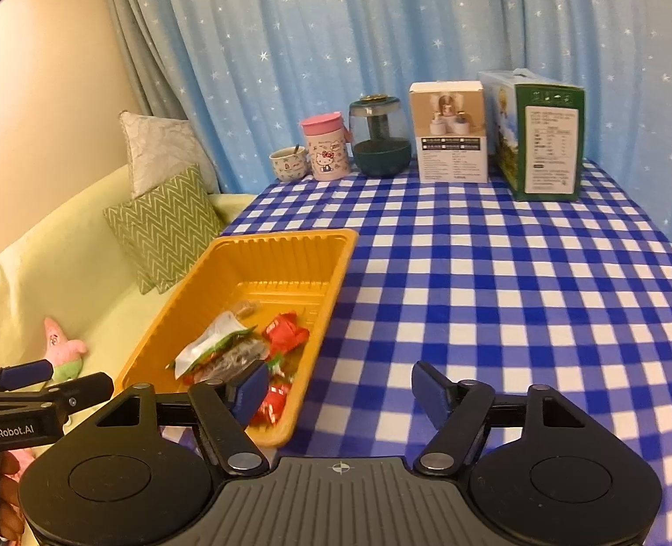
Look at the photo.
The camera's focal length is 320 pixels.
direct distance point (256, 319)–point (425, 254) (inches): 9
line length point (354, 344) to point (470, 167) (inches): 16
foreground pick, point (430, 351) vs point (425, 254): point (430, 351)
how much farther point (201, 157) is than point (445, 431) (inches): 47
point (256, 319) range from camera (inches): 16
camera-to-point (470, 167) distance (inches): 22
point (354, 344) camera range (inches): 13
